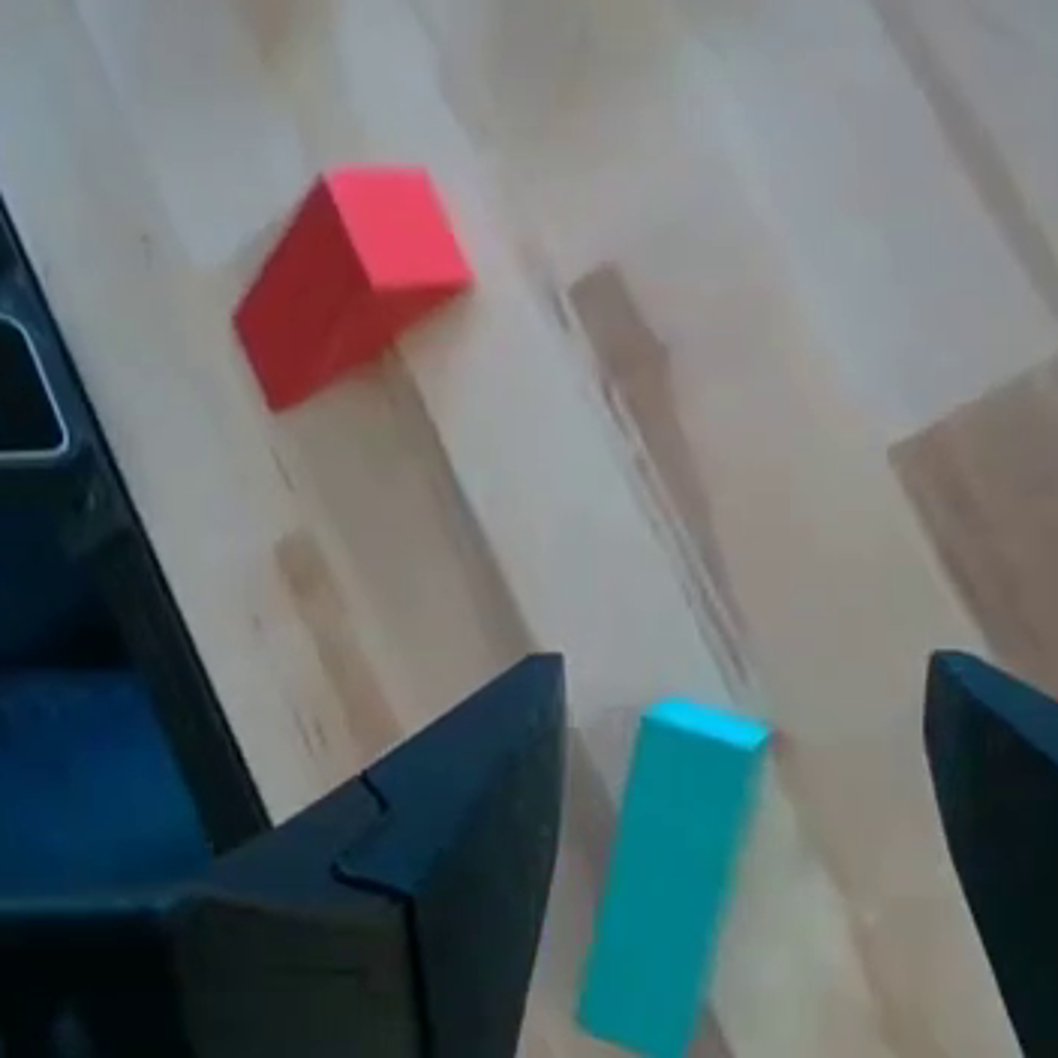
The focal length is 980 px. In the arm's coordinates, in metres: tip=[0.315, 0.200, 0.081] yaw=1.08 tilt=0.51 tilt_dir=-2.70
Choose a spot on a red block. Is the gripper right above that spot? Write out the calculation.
Red block: pixel (362, 269)
Going straight down, the gripper lands at: (910, 592)
Gap right in the image ≈ -0.108 m
Gap up in the image ≈ 0.066 m
Image right, in the arm's axes = (cos(yaw), sin(yaw)) = (cos(1.08), sin(1.08)) = (0.471, 0.882)
Image up, in the arm's axes = (-sin(yaw), cos(yaw)) = (-0.882, 0.471)
Move = gap right × image right + gap up × image up = -0.108 × (0.471, 0.882) + 0.066 × (-0.882, 0.471) = (-0.109, -0.064) m
Goal = tip + move = (0.315, 0.200) + (-0.109, -0.064) = (0.206, 0.136) m
Length of the move = √((-0.109)² + (-0.064)²) = 0.126 m
Lined up (within 0.02 m)? 0.126 ≥ 0.02, so no
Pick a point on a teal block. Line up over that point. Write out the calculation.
Teal block: pixel (701, 746)
Going straight down, the gripper lands at: (910, 592)
Gap right in the image ≈ -0.039 m
Gap up in the image ≈ -0.032 m
Image right, in the arm's axes = (cos(yaw), sin(yaw)) = (cos(1.08), sin(1.08)) = (0.471, 0.882)
Image up, in the arm's axes = (-sin(yaw), cos(yaw)) = (-0.882, 0.471)
Move = gap right × image right + gap up × image up = -0.039 × (0.471, 0.882) + (-0.032) × (-0.882, 0.471) = (0.010, -0.049) m
Goal = tip + move = (0.315, 0.200) + (0.010, -0.049) = (0.325, 0.151) m
Length of the move = √(0.010² + (-0.049)²) = 0.050 m
Already lined up (within 0.02 m)? 0.050 ≥ 0.02, so no
